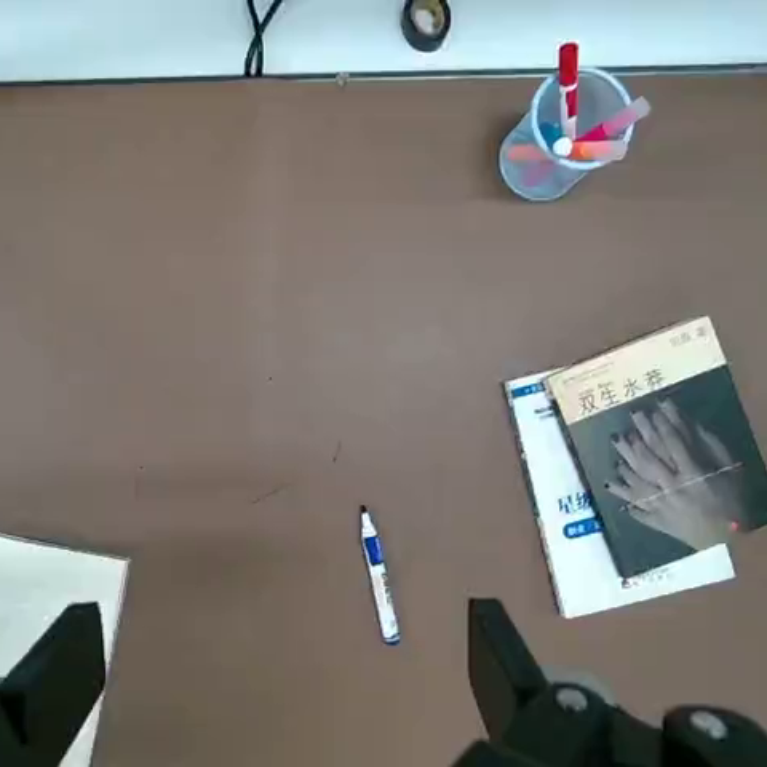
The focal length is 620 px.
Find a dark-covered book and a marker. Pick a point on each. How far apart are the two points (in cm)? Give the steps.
Dark-covered book: pixel (654, 419), depth ≈ 58.5 cm
Marker: pixel (371, 539), depth ≈ 59.9 cm
Offset across the image ≈ 29.2 cm
Depth offset = 59.9 − 58.5 = 1.4 cm
Distance = √(offset across the image² + depth offset²) = √(29.2² + 1.4²) = 29.2 cm
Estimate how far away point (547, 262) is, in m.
0.619
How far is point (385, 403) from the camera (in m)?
0.613
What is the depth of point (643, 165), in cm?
62.3
